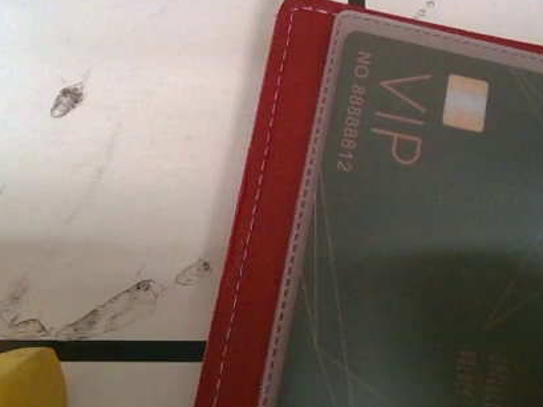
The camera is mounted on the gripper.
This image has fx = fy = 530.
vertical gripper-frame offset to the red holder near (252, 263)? up: 0.6 in
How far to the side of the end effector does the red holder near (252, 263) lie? left: 0.5 in
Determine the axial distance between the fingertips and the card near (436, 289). 0.4 in
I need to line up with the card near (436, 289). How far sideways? right: 0.8 in
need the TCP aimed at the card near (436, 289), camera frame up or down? up
